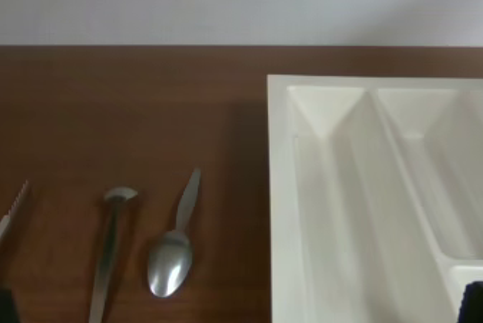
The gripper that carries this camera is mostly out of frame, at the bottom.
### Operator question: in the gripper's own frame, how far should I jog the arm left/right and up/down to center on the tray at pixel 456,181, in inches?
7.0 inches right, then 5.0 inches down

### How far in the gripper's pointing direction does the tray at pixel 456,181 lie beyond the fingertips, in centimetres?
26.4 centimetres

